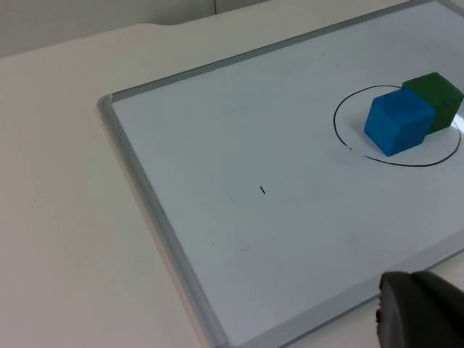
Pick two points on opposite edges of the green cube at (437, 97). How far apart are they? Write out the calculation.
Real size ≈ 6.4 cm
Edges: (424, 75), (451, 122)
Apparent size = √((451 - 424)² + (122 - 75)²) = 54 px
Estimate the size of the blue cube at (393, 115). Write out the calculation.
Real size ≈ 7.7 cm
Edges: (375, 97), (421, 143)
Apparent size = √((421 - 375)² + (143 - 97)²) = 65 px
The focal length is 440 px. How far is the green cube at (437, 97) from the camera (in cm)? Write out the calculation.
Depth = focal length · real size / apparent size = 440 · 6.4 / 54 = 52.1 cm
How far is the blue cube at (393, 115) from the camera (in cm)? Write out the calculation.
Depth = focal length · real size / apparent size = 440 · 7.7 / 65 = 52.1 cm
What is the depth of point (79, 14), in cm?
68.5
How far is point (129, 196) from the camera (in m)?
0.487
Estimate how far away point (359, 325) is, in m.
0.388
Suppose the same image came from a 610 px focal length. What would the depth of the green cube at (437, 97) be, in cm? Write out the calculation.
Depth = focal length · real size / apparent size = 610 · 6.4 / 54 = 72.3 cm
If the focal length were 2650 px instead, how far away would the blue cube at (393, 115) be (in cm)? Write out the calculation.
Depth = focal length · real size / apparent size = 2650 · 7.7 / 65 = 313.9 cm
